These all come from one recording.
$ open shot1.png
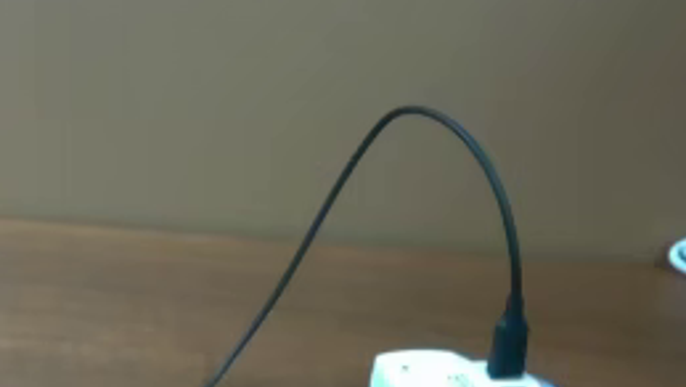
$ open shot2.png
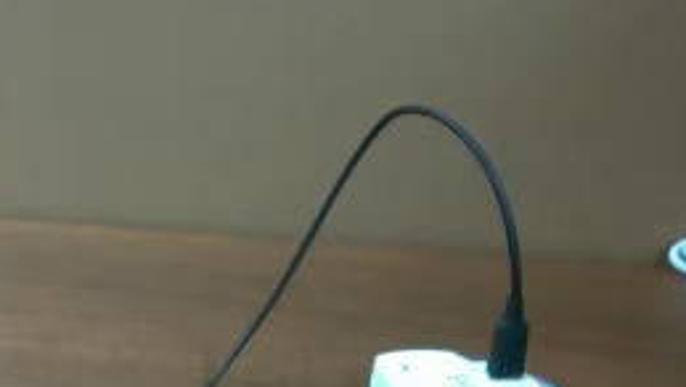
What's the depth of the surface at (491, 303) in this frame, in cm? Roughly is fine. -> 59
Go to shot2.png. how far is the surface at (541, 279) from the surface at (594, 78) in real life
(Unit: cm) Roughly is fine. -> 14
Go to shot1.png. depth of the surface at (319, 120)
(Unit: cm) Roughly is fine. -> 63
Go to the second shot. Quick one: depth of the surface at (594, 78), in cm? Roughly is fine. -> 64
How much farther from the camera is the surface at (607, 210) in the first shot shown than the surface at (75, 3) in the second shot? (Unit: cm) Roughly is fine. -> 10
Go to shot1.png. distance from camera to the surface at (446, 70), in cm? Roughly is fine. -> 62
